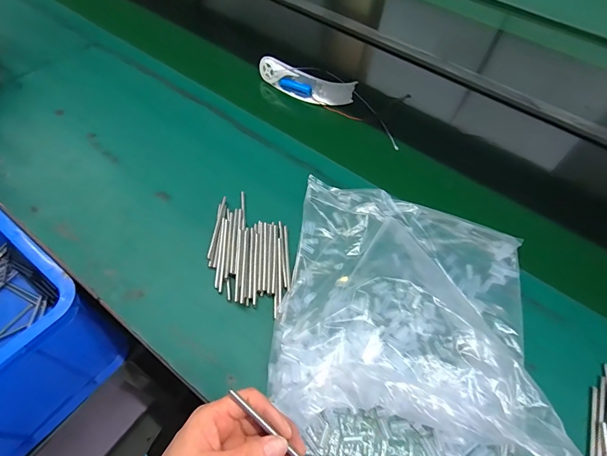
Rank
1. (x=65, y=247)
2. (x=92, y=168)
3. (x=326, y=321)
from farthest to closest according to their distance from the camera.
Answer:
1. (x=92, y=168)
2. (x=65, y=247)
3. (x=326, y=321)

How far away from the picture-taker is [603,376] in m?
0.423

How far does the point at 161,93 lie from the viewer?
697 millimetres

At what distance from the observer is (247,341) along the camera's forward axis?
1.391ft

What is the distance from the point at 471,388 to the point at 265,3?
103.64 inches

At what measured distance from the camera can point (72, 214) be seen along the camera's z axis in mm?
507

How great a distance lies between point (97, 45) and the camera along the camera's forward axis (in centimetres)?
75.3

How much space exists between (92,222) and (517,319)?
0.591 meters

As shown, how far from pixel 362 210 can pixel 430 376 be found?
0.789 ft

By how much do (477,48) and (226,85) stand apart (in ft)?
4.125

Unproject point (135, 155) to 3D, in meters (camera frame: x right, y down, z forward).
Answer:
(-0.275, -0.119, 0.573)

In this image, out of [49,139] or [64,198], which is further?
[49,139]

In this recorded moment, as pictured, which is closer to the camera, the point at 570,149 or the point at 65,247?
the point at 65,247

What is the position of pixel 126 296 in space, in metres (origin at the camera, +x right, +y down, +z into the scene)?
(-0.220, 0.085, 0.437)

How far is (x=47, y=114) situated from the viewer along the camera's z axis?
0.608 m

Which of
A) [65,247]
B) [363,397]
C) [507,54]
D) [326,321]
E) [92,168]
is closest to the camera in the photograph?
[363,397]

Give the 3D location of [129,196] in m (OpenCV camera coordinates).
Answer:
(-0.262, -0.048, 0.530)

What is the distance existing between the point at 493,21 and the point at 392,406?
1.698m

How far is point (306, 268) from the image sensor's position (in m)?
0.471

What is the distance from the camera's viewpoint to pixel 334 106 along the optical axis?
704 mm

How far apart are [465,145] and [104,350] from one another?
922mm

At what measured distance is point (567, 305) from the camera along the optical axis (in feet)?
1.525

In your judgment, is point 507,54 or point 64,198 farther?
point 507,54
